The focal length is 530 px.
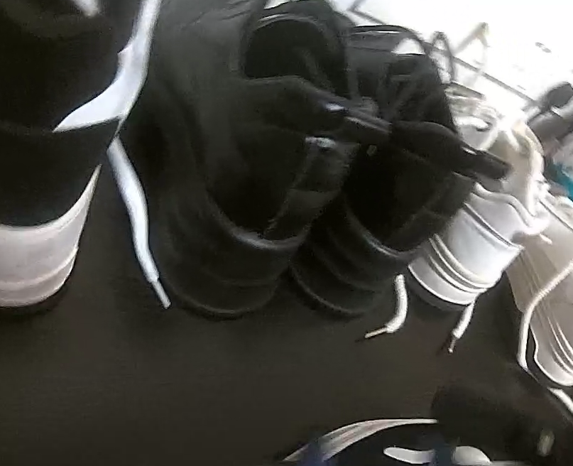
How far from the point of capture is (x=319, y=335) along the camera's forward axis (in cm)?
34.4

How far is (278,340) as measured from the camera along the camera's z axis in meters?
0.325

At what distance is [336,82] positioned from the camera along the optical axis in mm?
289

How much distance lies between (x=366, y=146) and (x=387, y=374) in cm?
16.0

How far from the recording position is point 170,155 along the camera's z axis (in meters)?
0.302

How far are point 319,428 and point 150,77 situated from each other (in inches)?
9.81

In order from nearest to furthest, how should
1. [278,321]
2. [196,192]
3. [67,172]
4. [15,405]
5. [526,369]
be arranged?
[67,172], [15,405], [196,192], [278,321], [526,369]

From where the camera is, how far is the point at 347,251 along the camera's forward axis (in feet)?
1.071

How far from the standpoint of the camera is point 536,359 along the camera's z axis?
0.432 m

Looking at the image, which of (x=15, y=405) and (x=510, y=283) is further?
(x=510, y=283)

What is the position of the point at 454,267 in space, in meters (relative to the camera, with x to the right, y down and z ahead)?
(0.124, 0.024, 0.381)

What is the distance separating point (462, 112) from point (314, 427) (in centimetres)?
27.1

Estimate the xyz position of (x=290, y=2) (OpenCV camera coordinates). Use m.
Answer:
(-0.002, -0.130, 0.280)

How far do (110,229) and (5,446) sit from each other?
0.138 m

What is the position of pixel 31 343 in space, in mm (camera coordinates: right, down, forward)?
(-133, 51, 247)

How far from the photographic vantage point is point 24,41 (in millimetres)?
141

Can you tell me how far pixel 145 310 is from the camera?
29.1cm

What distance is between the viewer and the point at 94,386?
25.3 centimetres

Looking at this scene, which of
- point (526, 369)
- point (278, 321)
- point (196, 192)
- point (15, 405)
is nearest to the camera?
point (15, 405)

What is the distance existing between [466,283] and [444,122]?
0.133 m

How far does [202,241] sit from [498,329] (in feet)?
0.989

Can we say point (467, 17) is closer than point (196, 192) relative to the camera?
No

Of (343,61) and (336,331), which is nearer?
(343,61)
